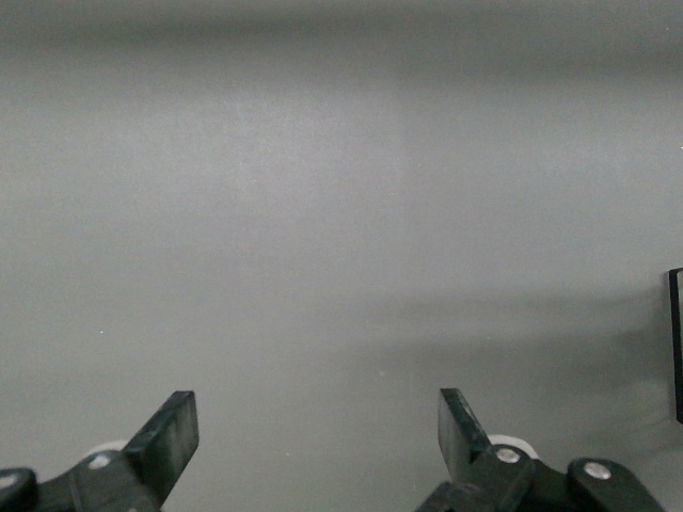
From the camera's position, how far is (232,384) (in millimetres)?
585

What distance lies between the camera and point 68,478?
10.3cm

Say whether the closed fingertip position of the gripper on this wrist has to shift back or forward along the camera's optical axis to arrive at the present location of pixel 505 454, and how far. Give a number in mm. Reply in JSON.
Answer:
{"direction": "back", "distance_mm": 60}

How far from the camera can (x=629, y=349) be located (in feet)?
1.887

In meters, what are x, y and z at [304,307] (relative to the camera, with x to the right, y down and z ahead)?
(-0.055, 0.065, 0.572)

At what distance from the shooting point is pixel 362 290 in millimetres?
568

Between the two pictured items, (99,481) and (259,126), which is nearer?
(99,481)

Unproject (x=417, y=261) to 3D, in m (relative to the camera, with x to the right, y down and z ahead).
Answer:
(0.099, 0.002, 0.563)

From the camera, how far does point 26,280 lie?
0.569m

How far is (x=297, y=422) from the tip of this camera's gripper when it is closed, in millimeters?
463

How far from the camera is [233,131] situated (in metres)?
0.545

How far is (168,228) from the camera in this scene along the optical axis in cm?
56.0

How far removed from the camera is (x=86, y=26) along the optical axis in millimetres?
530

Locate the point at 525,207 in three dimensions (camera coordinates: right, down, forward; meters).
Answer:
(0.243, -0.071, 0.553)

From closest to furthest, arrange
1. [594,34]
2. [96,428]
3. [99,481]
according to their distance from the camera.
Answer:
[99,481] → [594,34] → [96,428]

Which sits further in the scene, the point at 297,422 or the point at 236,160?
the point at 297,422

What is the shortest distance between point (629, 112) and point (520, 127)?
0.471 feet

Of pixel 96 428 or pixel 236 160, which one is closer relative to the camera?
pixel 236 160

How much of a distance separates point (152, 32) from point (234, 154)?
0.186 metres

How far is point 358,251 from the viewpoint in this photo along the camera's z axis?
562mm

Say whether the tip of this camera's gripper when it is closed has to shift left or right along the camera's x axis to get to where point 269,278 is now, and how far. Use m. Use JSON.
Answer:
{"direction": "left", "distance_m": 0.093}

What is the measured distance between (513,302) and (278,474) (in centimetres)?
41.8

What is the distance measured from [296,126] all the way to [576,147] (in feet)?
1.221

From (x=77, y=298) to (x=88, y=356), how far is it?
3.35 inches

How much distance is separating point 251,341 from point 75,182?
321 millimetres

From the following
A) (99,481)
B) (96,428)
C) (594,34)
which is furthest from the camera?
(96,428)

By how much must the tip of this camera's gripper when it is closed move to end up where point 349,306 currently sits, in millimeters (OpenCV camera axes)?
(17, 1, 407)
